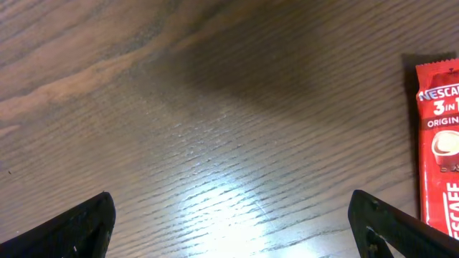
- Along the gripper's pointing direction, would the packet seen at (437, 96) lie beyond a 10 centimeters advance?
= no
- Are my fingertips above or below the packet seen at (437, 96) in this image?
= below
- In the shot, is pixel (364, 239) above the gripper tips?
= no
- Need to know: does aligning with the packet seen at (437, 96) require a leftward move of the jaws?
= no
